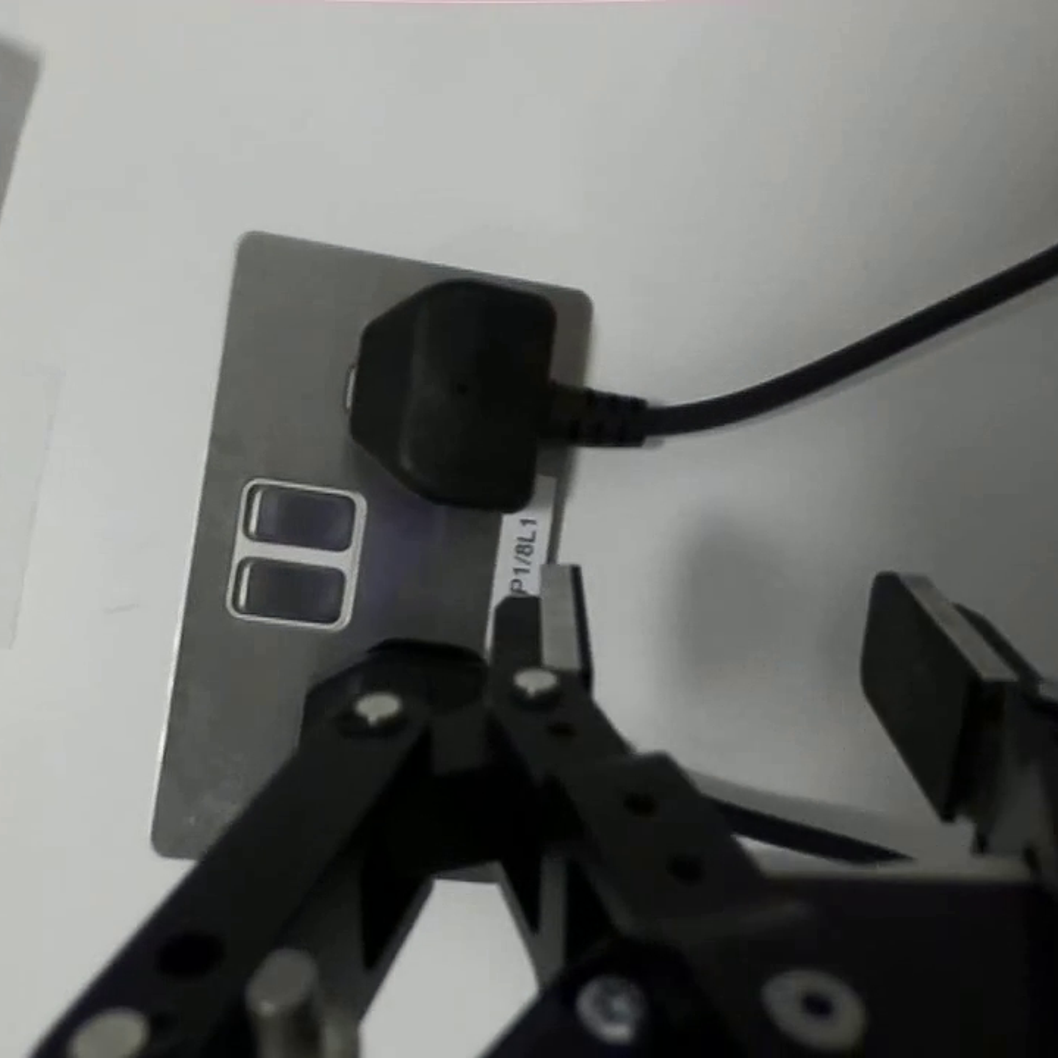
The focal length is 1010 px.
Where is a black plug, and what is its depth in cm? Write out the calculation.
Pixel: (457, 398)
Edges: (400, 479), (554, 337)
Span in pixels = √((554 - 400)² + (479 - 337)²) = 209 px
Physical span ≈ 4.7 cm
Distance from the camera = focal length × physical span / span in pixels = 1010 × 4.7 / 209 = 22.7 cm
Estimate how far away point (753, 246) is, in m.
0.260
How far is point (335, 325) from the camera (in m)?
0.242
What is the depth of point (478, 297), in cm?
22.1
